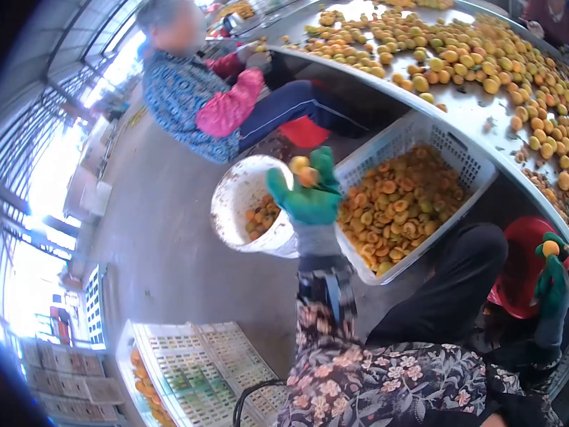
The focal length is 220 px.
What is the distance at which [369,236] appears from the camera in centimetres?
67.3

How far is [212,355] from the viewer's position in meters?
0.663

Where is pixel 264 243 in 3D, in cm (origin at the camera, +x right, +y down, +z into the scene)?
(-5.8, 8.5, 63.2)

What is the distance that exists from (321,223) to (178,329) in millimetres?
680

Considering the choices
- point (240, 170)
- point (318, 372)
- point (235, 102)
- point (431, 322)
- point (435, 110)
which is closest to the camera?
point (318, 372)

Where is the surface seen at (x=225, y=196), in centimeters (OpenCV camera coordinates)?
(-21.8, -6.3, 79.0)

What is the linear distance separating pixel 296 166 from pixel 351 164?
0.342 metres

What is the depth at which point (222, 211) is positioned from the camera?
777 millimetres

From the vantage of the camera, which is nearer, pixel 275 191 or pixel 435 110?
pixel 275 191

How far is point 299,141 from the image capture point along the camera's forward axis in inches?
38.13

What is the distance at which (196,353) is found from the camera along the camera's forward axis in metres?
0.606

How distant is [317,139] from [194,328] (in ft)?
3.164

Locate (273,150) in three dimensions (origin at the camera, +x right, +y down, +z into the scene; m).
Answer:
(-0.064, -0.341, 1.161)

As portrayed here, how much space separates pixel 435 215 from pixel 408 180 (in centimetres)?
14.7

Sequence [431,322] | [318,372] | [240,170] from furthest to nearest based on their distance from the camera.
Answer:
1. [240,170]
2. [431,322]
3. [318,372]

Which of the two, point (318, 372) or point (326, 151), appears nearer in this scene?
point (318, 372)

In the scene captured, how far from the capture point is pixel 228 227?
2.526 feet

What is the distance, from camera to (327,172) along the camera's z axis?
0.353 metres

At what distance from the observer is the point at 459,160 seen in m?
0.573

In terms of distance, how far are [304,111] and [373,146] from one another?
0.274 m

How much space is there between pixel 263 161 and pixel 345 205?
0.341 meters

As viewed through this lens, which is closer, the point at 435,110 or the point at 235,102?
the point at 435,110

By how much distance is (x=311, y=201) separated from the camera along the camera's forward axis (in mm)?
333
